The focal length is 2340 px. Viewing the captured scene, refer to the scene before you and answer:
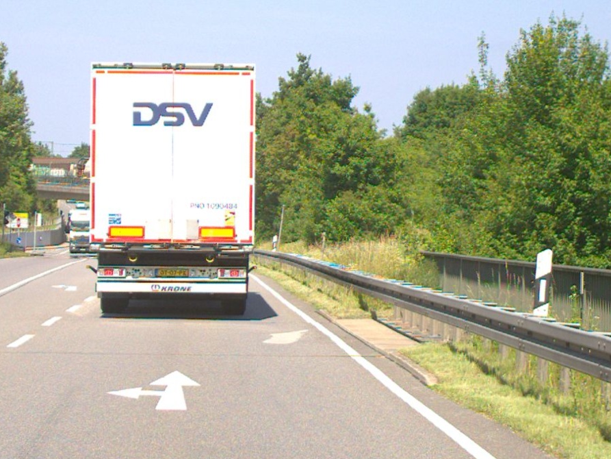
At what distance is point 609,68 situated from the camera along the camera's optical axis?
1856 inches

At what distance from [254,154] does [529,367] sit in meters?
13.8

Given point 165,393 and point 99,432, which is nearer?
point 99,432

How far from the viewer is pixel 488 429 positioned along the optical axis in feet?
56.7

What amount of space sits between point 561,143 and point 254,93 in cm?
1180

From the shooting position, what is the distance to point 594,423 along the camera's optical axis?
17.1 metres

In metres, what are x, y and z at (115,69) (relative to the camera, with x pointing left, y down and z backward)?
(2.90, -2.42, -35.76)

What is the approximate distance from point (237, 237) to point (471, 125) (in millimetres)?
34264

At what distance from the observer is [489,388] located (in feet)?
67.5

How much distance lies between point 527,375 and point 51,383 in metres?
4.55

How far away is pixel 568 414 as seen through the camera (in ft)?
59.6

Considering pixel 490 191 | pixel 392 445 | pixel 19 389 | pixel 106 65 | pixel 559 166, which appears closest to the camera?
pixel 392 445

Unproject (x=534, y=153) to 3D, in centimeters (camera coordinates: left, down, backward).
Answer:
(-536, -178, -5522)

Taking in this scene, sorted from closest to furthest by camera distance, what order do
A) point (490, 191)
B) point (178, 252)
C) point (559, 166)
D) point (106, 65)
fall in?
point (106, 65)
point (178, 252)
point (559, 166)
point (490, 191)

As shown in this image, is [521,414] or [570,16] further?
[570,16]

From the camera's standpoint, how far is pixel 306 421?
700 inches

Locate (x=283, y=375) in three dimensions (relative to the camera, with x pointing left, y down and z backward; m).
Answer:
(0.22, 1.43, -23.13)

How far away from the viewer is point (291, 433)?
16.6 meters

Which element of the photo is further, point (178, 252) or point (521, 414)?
point (178, 252)

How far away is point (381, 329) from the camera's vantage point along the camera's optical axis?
31.9 meters

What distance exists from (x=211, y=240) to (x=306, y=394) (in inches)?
601

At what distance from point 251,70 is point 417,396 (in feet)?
51.7

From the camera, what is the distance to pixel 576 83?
153ft
